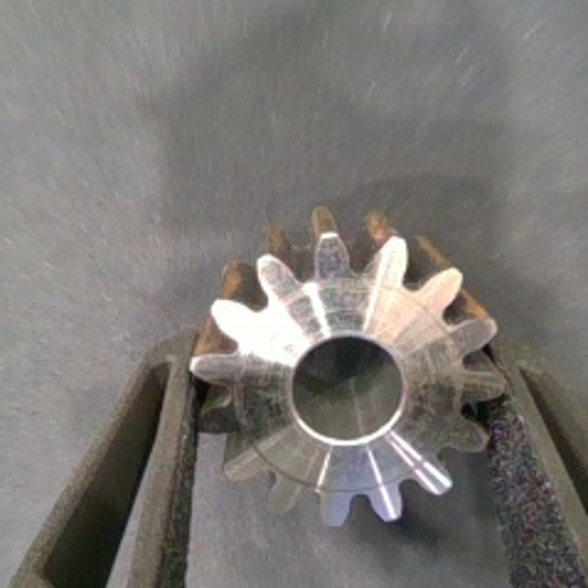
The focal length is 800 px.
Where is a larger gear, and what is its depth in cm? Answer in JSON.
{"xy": [350, 382], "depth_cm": 11.3}
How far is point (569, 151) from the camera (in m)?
0.135
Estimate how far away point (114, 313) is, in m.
0.146
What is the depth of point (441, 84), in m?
0.132
